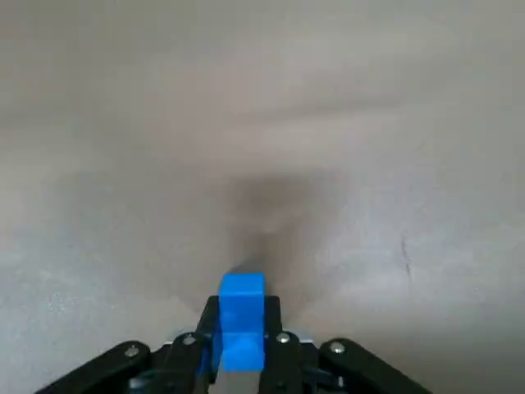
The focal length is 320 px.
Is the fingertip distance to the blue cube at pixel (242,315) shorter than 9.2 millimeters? No.
